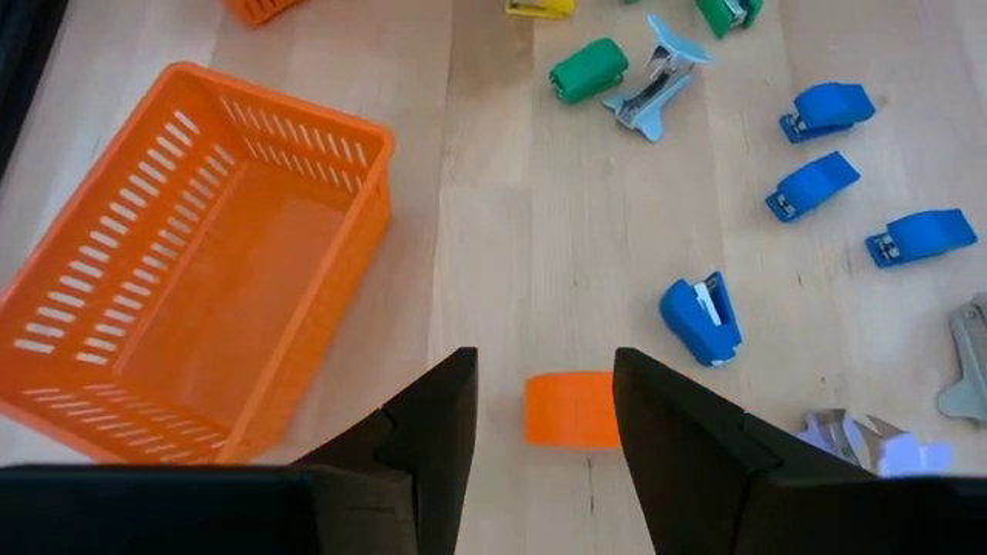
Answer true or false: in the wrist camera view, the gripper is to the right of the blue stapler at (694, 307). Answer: false
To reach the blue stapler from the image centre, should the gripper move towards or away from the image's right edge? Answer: towards
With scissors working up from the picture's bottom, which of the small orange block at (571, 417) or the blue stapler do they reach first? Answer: the small orange block
